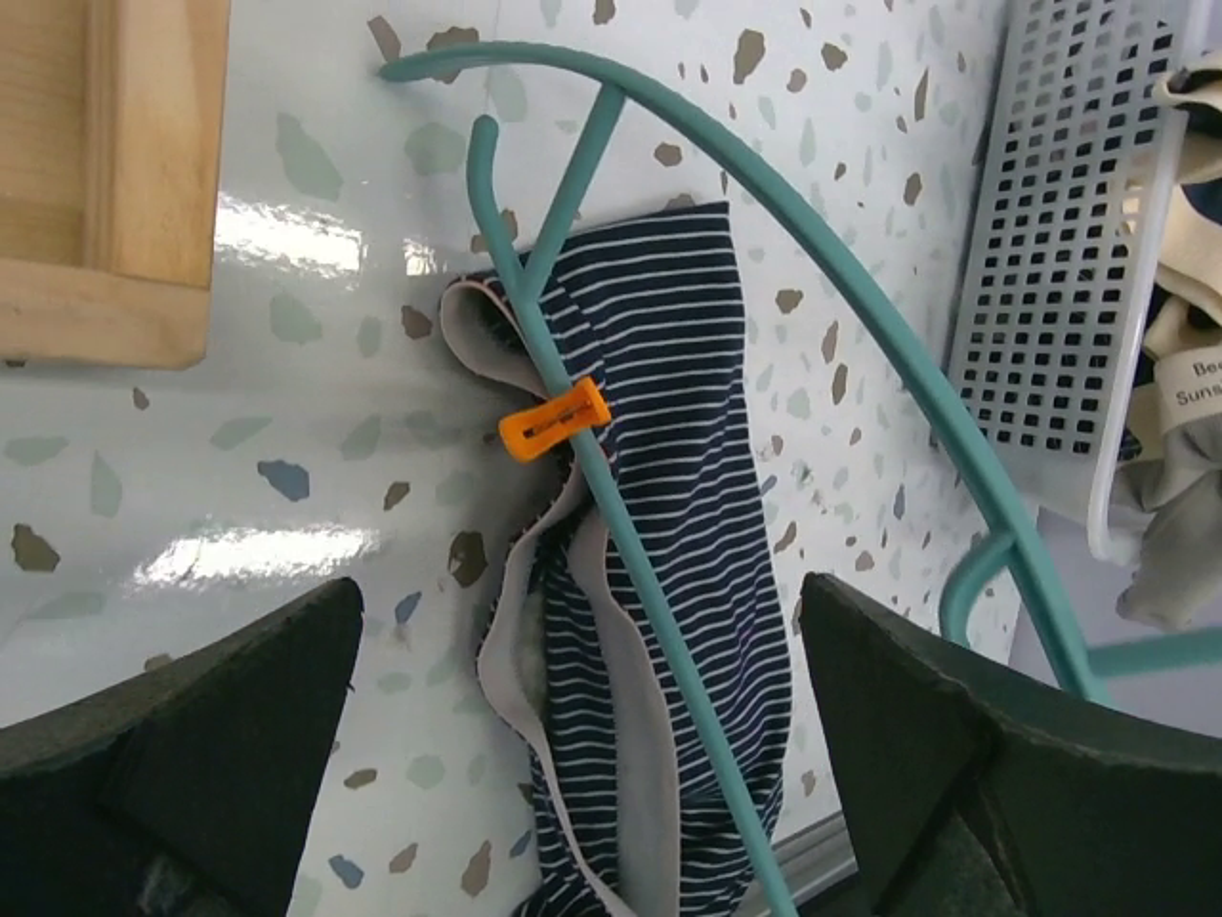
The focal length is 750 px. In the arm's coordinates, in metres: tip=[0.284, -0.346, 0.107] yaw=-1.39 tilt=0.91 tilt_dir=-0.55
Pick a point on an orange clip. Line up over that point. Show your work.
Orange clip: at (531, 430)
Where the gripper would land: (376, 494)
Error right in the picture ≈ 0.022 m
Error up in the picture ≈ 0.024 m
Picture right, in the arm's axes = (cos(yaw), sin(yaw)) = (cos(-1.39), sin(-1.39)) = (0.180, -0.984)
Picture up, in the arm's axes = (-sin(yaw), cos(yaw)) = (0.984, 0.180)
Move = error right × picture right + error up × picture up = 0.022 × (0.180, -0.984) + 0.024 × (0.984, 0.180) = (0.028, -0.017) m
New position = tip + move = (0.284, -0.346) + (0.028, -0.017) = (0.312, -0.363) m
Distance to move = √(0.028² + (-0.017)²) = 0.033 m
Lined up before moving (within 0.02 m)? 0.033 ≥ 0.02, so no
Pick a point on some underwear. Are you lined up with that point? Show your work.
Underwear: at (638, 839)
Where the gripper would land: (376, 494)
Error right in the picture ≈ 0.076 m
Error up in the picture ≈ -0.136 m
Picture right, in the arm's axes = (cos(yaw), sin(yaw)) = (cos(-1.39), sin(-1.39)) = (0.180, -0.984)
Picture up, in the arm's axes = (-sin(yaw), cos(yaw)) = (0.984, 0.180)
Move = error right × picture right + error up × picture up = 0.076 × (0.180, -0.984) + (-0.136) × (0.984, 0.180) = (-0.120, -0.099) m
New position = tip + move = (0.284, -0.346) + (-0.120, -0.099) = (0.164, -0.445) m
Distance to move = √((-0.120)² + (-0.099)²) = 0.156 m
Lined up (within 0.02 m)? 0.156 ≥ 0.02, so no
